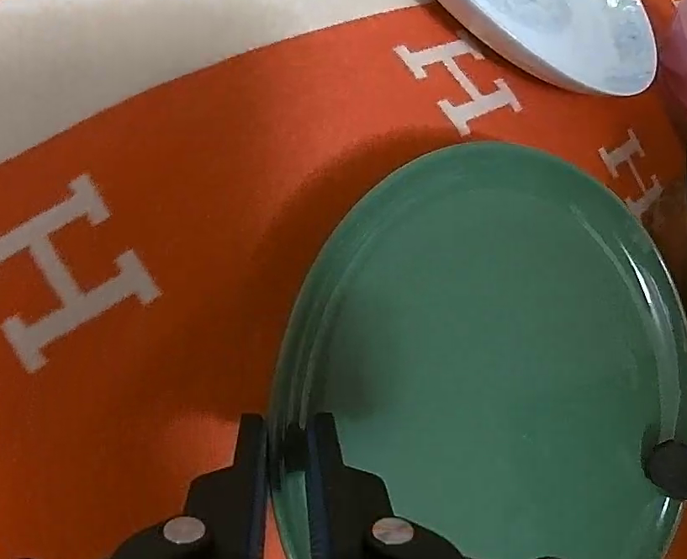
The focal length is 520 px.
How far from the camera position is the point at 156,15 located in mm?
162

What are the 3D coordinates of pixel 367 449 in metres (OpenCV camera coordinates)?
(0.007, 0.046, 0.137)

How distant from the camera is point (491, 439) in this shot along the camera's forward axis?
15.3 cm

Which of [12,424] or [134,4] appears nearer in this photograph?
[12,424]

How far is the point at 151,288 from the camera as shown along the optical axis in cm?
14.3

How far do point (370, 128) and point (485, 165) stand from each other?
1.79 inches

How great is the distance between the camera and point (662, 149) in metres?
0.265

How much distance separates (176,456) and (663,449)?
0.580 feet

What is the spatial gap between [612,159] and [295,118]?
0.170 m

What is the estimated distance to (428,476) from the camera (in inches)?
5.61

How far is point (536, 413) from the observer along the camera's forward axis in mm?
161

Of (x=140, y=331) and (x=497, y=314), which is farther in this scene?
(x=497, y=314)

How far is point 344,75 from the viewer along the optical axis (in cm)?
18.5

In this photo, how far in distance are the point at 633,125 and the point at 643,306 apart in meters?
0.126

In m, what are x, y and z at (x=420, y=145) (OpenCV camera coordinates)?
(0.030, -0.050, 0.190)

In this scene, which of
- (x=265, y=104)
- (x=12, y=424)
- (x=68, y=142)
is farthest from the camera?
(x=265, y=104)

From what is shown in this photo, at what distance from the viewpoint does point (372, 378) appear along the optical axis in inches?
5.49

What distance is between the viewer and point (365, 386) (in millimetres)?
138

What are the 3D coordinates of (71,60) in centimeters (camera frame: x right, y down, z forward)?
(-9.0, -7.6, 14.7)

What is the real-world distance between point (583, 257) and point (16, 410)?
0.197 meters

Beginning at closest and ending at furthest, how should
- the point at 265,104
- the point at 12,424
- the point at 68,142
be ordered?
the point at 12,424
the point at 68,142
the point at 265,104

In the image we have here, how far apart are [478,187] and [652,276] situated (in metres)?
0.093
